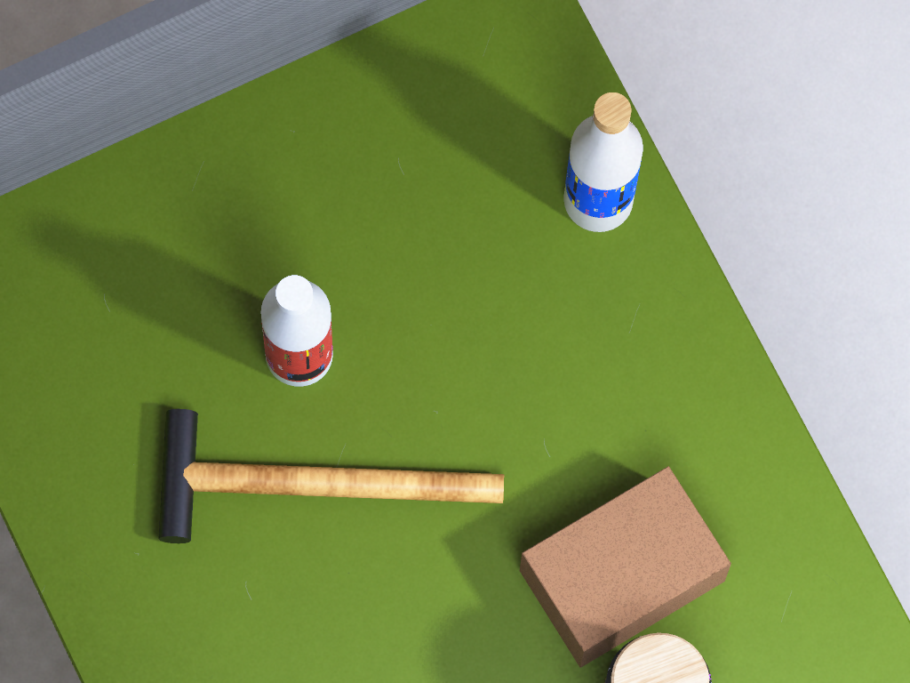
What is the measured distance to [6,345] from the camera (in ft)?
11.246

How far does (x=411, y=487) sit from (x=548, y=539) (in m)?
0.133

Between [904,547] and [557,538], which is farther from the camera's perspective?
[904,547]

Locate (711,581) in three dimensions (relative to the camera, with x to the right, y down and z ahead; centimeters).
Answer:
(21.3, 19.9, 333.8)

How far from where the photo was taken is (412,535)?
3.387 meters

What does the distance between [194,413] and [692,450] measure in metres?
0.423

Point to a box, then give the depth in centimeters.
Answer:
(624, 566), 331.2 centimeters

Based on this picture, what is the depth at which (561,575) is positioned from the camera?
3.309 metres

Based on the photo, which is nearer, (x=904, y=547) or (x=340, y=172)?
(x=340, y=172)

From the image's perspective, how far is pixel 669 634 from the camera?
10.551 feet

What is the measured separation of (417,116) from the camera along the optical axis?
3.490 metres

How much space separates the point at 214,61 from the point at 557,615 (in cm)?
55.3

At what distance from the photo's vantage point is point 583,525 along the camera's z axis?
3321 millimetres

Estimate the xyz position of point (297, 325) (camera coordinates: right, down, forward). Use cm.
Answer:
(-12.9, -1.3, 328.2)

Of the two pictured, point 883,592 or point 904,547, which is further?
point 904,547

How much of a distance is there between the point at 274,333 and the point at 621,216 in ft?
1.115

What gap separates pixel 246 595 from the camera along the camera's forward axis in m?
3.371

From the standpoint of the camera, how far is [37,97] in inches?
129.58

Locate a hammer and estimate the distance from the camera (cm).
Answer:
(294, 480), 337.3 cm
